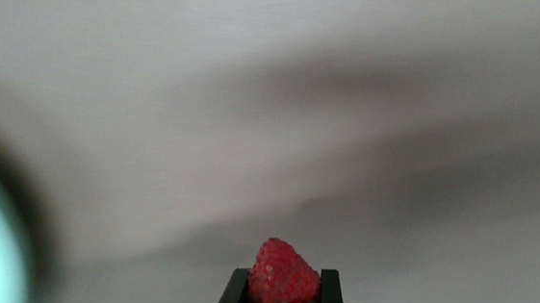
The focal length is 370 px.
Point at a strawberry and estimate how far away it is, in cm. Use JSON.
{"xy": [284, 285], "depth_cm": 13.5}
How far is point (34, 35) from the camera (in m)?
0.179
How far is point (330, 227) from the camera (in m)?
0.211
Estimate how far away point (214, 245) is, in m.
0.216
